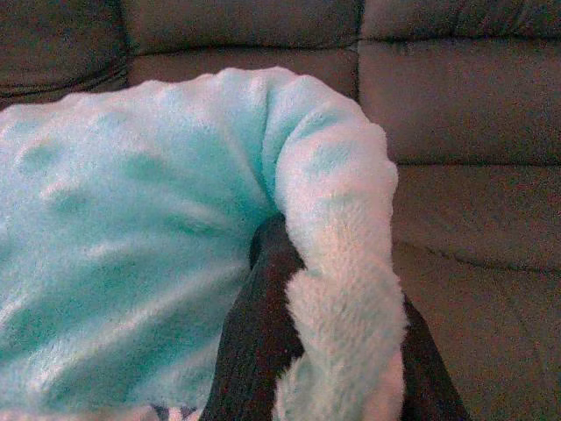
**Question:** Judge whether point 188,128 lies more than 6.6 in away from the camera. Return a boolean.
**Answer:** false

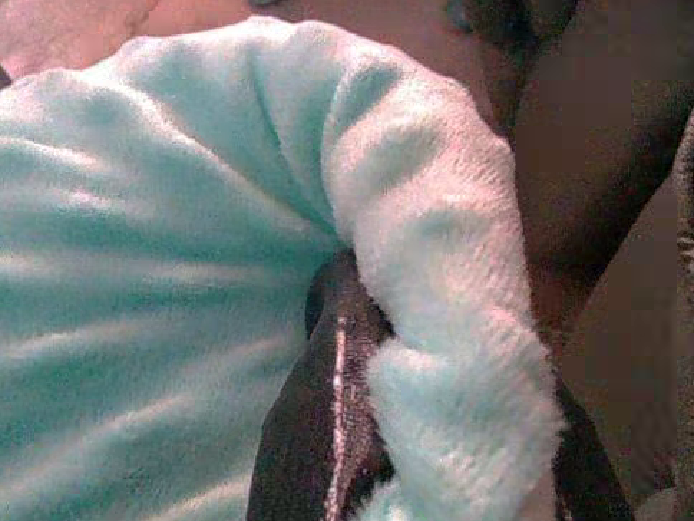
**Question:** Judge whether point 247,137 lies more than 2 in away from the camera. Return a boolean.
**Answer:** true

